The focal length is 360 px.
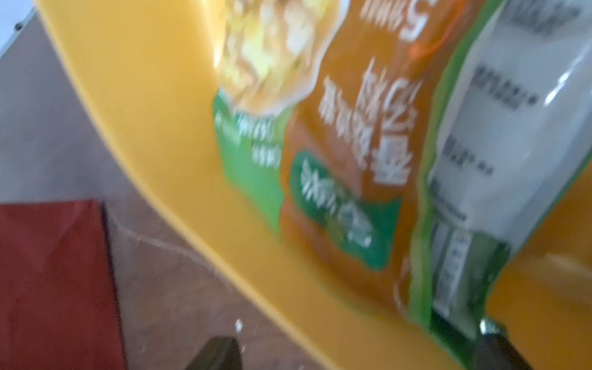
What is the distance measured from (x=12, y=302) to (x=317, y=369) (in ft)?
0.620

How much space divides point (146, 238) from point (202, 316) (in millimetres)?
67

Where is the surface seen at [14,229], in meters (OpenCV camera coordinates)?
(-0.172, 0.023, 0.254)

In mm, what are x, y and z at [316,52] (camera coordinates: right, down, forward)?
(6, -37, 103)

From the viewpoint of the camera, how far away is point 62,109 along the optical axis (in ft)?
1.131

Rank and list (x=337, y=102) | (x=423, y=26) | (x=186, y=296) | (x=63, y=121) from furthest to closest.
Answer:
1. (x=63, y=121)
2. (x=186, y=296)
3. (x=337, y=102)
4. (x=423, y=26)

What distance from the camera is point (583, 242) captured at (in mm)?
107

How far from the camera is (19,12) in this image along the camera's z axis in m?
0.399

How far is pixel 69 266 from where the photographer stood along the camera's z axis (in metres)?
0.266

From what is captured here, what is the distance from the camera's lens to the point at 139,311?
0.835 feet

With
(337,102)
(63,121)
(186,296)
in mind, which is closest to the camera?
(337,102)

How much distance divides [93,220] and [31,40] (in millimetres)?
245

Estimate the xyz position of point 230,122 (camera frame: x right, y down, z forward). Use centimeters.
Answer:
(-2.3, -2.2, 13.6)

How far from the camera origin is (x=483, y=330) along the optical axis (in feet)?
0.312

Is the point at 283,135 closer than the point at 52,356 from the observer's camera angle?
Yes

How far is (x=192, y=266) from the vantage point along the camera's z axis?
22.5cm

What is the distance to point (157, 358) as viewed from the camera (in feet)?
0.791

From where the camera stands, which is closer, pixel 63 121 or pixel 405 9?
pixel 405 9

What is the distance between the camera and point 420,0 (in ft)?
0.258

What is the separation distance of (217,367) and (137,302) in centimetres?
19.0

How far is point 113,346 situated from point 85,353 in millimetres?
15
